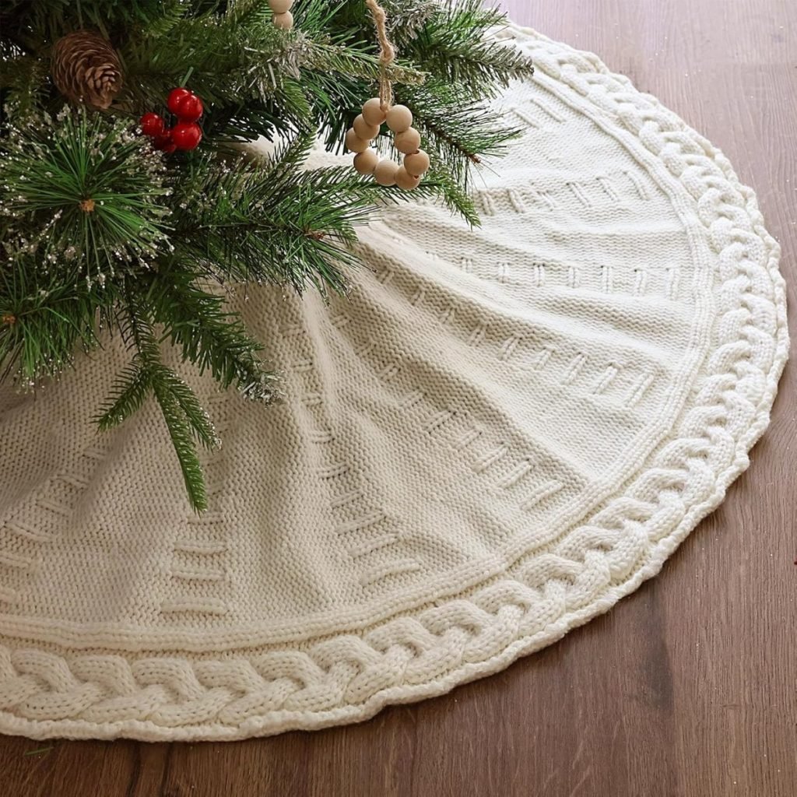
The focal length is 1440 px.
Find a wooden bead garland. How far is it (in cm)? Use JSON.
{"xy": [400, 142], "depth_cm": 112.2}
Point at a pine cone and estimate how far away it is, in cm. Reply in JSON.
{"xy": [87, 68], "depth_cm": 106.3}
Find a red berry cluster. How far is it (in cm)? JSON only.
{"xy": [183, 126], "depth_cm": 108.9}
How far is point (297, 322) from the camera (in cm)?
140.2
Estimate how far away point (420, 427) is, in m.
1.460
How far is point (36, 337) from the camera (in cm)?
106.0
